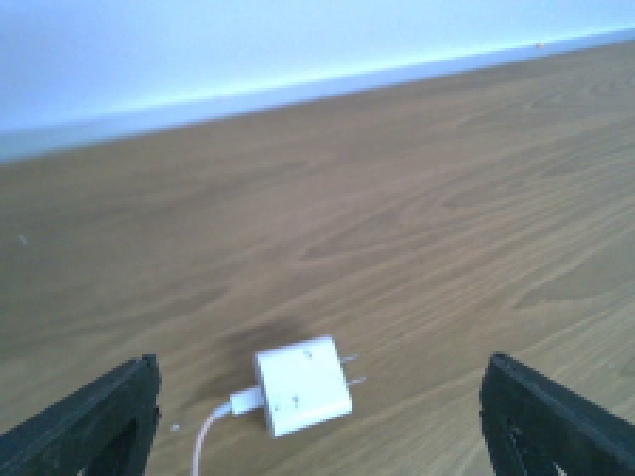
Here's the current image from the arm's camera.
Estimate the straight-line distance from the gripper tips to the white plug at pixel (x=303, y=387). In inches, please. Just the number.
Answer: 4.3
